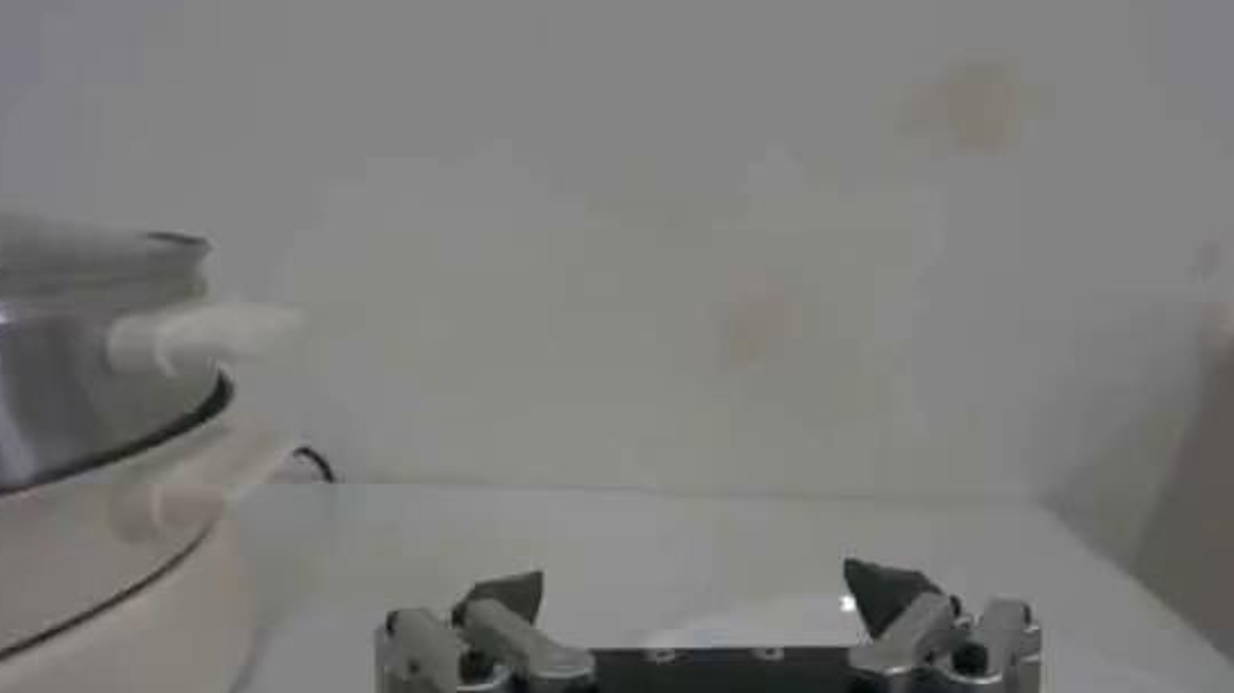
- How much distance separates the camera from the handle at pixel (194, 337)?
- 0.275 meters
- Along its longest axis, how long is the handle at pixel (194, 337)?
- 0.076 meters
